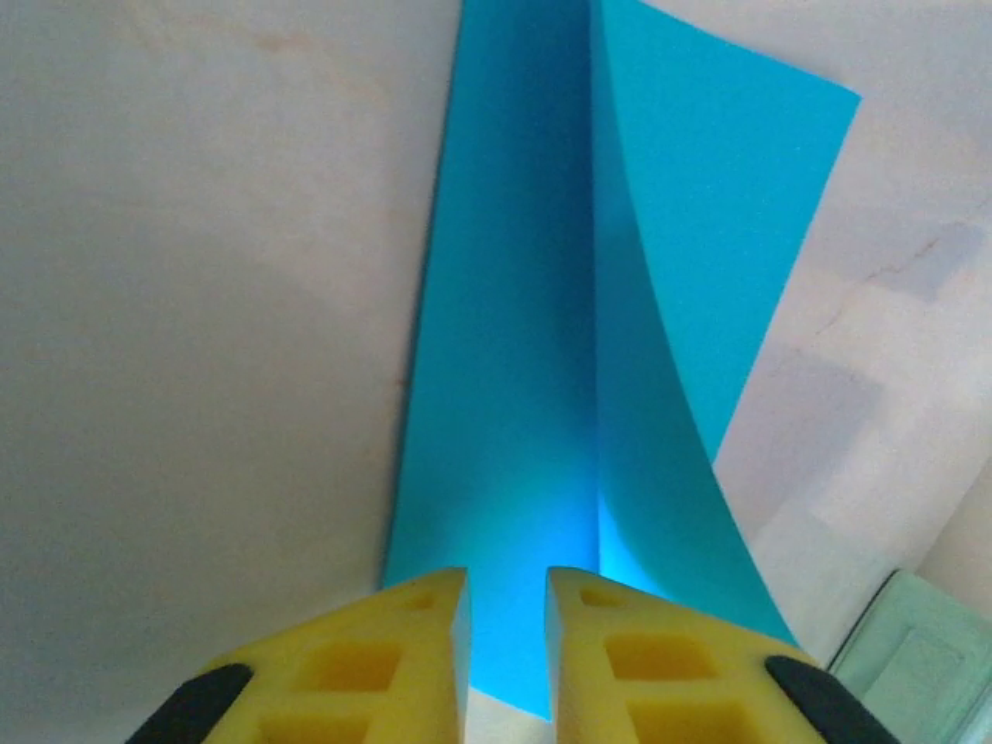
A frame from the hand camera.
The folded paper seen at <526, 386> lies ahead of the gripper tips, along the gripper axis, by 16 mm.
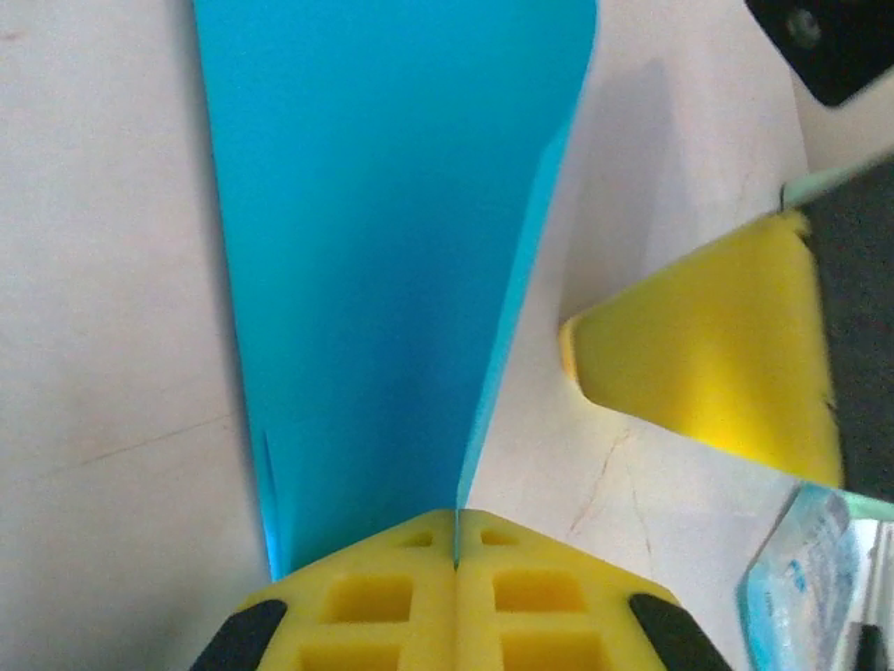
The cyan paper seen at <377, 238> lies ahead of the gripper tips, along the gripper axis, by 30 mm.
